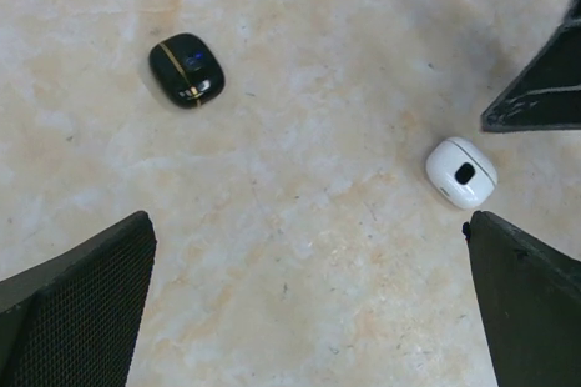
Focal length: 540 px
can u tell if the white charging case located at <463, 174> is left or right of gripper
right
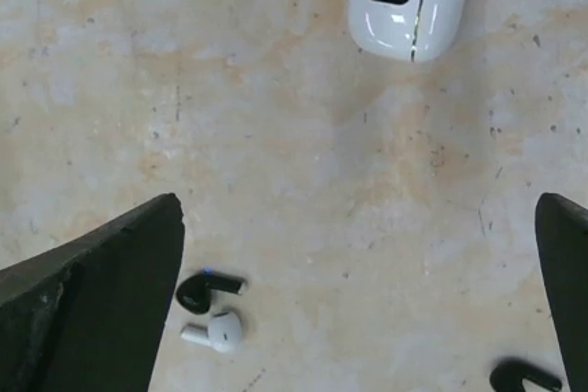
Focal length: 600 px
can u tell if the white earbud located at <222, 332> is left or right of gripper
left
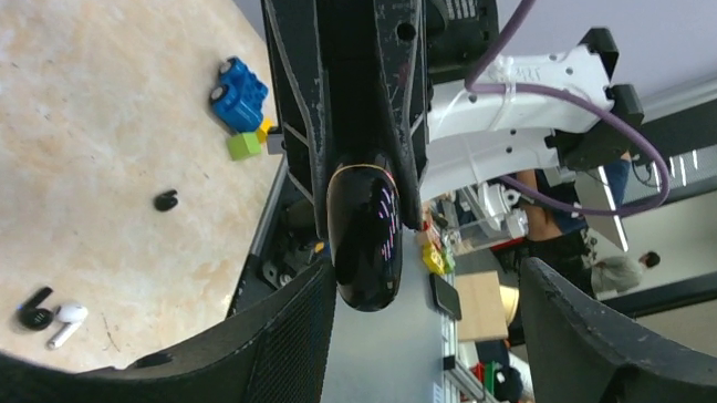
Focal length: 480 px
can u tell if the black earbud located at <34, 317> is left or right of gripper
left
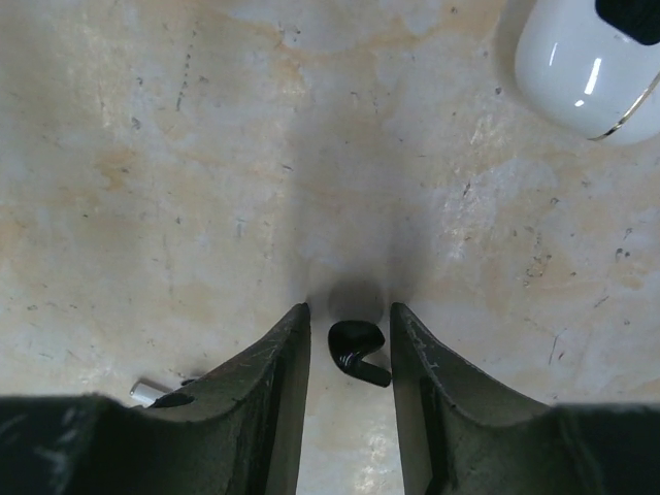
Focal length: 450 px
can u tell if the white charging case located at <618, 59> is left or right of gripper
right
